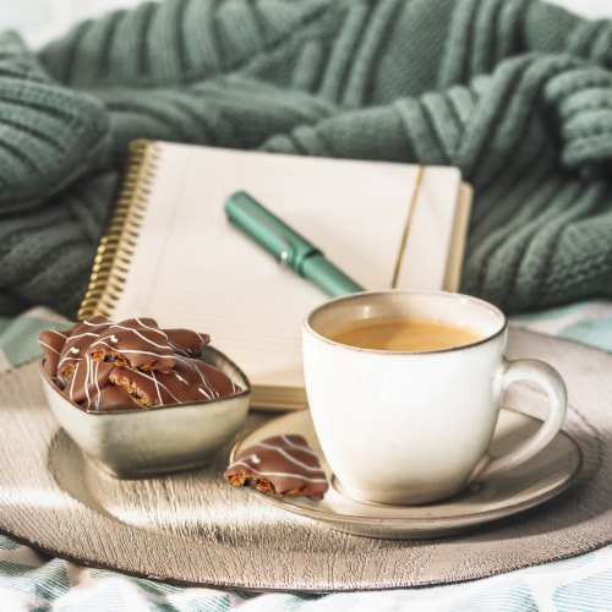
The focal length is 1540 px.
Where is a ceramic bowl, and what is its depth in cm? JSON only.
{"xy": [156, 427], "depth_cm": 61.4}
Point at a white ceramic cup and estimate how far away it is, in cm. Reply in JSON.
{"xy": [417, 398], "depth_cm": 57.7}
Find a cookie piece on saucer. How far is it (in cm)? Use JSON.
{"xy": [279, 468], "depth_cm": 60.8}
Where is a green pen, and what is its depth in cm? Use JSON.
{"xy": [288, 245], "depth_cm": 77.8}
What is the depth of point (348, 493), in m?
0.61
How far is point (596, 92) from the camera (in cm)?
96.9
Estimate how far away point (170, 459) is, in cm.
62.9
